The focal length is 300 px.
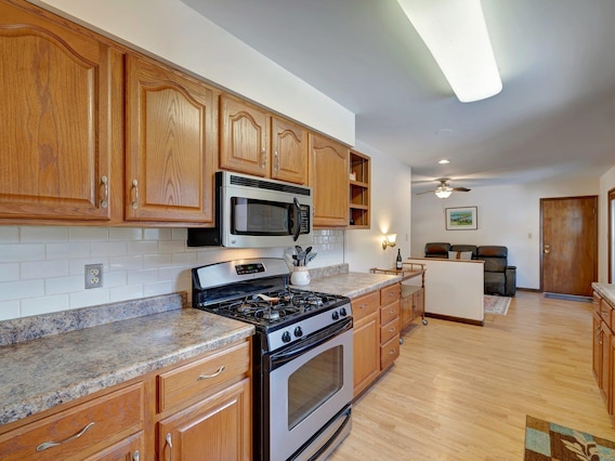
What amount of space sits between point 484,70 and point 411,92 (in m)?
0.55

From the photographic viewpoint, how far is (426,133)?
10.4 ft

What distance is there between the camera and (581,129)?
9.68 feet

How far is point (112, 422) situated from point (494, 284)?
670cm

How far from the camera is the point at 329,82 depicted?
218 centimetres

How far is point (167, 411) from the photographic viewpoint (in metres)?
1.13

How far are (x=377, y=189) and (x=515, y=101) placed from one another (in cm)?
181

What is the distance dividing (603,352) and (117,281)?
322cm

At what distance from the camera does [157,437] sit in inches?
43.4

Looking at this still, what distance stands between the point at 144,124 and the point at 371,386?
2514mm

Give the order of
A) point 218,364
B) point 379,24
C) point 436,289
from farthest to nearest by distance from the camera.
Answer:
point 436,289
point 379,24
point 218,364

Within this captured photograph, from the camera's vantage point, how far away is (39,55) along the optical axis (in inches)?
43.1

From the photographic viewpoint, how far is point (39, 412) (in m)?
0.85

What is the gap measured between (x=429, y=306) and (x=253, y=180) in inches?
150

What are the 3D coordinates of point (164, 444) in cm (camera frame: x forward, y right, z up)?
(111, -52, -77)

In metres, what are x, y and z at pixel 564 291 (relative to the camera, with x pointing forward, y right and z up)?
(5.94, 5.26, -1.25)

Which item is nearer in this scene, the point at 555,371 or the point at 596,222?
the point at 555,371

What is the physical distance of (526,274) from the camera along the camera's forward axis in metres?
6.36

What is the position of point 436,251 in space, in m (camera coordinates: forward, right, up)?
(7.04, 3.09, -0.50)

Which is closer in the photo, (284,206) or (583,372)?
(284,206)

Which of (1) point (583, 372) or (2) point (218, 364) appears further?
(1) point (583, 372)

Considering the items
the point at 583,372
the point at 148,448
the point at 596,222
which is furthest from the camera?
the point at 596,222

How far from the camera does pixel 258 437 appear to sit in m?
1.42
